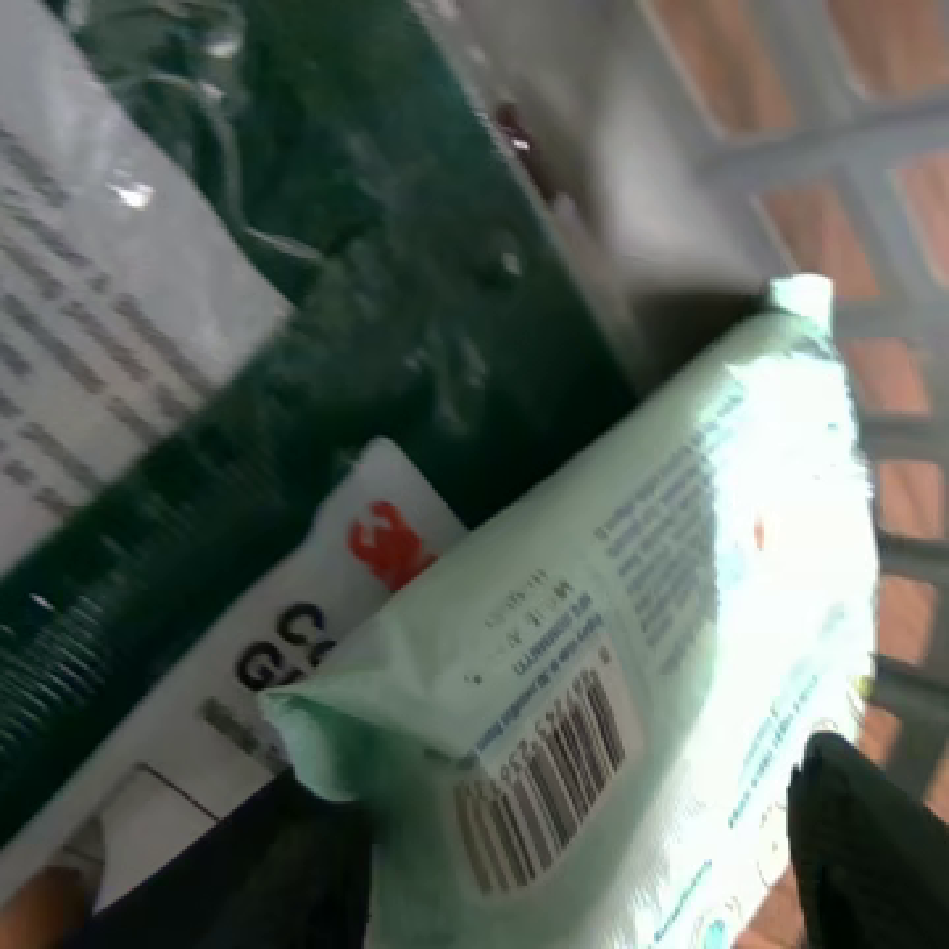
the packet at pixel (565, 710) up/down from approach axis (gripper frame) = up: 1.0 cm
